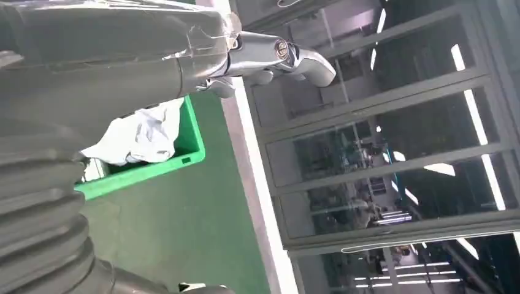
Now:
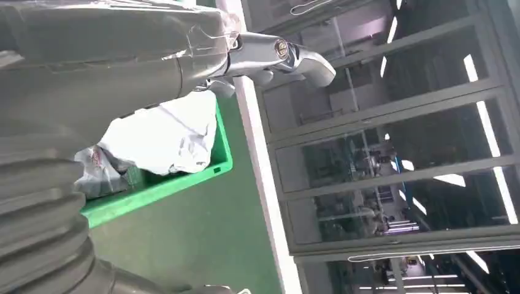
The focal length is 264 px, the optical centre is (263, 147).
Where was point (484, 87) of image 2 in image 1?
[471, 75]
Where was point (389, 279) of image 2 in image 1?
[382, 269]
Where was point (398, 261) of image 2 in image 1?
[391, 251]
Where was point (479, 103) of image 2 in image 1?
[466, 91]
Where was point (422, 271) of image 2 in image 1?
[415, 260]
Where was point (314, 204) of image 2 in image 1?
[307, 198]
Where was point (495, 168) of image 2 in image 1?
[483, 155]
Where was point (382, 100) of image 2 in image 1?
[372, 91]
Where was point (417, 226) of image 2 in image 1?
[410, 216]
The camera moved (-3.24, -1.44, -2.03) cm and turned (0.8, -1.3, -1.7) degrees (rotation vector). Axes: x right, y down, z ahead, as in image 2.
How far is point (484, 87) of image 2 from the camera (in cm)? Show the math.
Same point in image 1: (471, 75)
Lens distortion: small
Without the rotation = (471, 75) rotated by (-0.8, 1.3, 1.7) degrees = (482, 84)
Disparity in y = 84 − 87 = -3 px, too small to triangulate
Estimated depth ≈ 231.7 cm
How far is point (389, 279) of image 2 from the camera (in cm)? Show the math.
Same point in image 1: (382, 269)
Lens distortion: small
Without the rotation = (382, 269) rotated by (-0.8, 1.3, 1.7) degrees = (386, 278)
Disparity in x = 386 − 389 = -3 px, too small to triangulate
Estimated depth ≈ 258.4 cm
